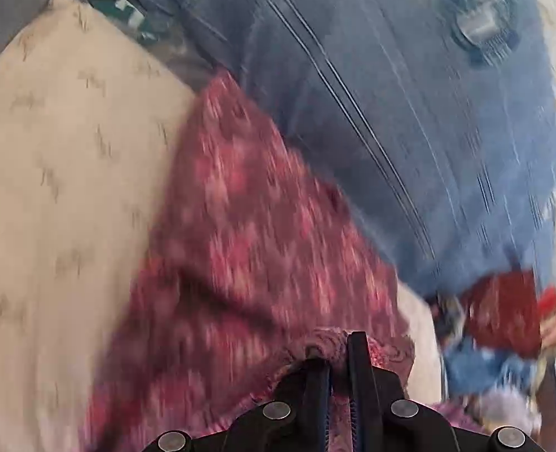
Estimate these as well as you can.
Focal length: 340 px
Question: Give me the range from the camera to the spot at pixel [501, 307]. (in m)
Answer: 0.803 m

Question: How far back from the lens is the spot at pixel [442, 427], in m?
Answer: 0.059 m

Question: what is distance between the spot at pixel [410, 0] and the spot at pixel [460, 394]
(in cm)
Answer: 95.7 cm

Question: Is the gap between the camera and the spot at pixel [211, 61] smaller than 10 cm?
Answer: Nope

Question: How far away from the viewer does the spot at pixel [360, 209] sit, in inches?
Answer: 20.1 in

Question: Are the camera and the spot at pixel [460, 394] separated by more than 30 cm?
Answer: Yep

